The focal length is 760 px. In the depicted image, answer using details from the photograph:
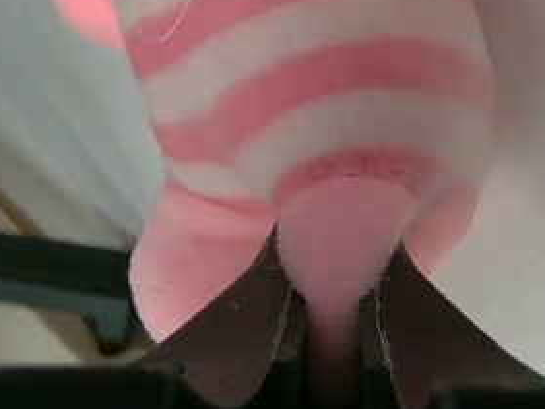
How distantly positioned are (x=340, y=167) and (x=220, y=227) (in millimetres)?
43

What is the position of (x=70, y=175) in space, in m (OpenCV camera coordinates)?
(-0.078, -0.012, 0.310)

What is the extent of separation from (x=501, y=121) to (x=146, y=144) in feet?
0.448

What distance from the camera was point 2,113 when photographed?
33.2 centimetres

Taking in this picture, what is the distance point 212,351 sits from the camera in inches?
3.24

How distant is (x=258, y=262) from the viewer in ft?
0.367

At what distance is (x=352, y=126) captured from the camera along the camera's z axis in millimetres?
119

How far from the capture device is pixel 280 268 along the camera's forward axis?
0.109 meters

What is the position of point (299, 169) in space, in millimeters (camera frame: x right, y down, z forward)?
(4, -6, 121)

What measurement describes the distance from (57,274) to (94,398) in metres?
0.241

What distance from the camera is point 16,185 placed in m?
0.340

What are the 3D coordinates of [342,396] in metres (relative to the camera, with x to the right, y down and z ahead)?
(0.009, 0.025, 0.103)

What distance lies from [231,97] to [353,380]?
69mm

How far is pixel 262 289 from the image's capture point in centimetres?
10.1

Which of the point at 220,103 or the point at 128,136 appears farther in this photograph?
the point at 128,136

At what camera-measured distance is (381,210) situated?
0.113 metres

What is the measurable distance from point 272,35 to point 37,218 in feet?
0.770

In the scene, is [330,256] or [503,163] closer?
[330,256]

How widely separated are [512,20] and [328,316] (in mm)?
102

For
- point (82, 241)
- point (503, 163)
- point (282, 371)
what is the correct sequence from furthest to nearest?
point (82, 241)
point (503, 163)
point (282, 371)

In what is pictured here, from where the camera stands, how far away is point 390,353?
8.1 centimetres

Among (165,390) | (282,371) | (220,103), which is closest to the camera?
(165,390)

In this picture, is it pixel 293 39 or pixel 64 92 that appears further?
pixel 64 92
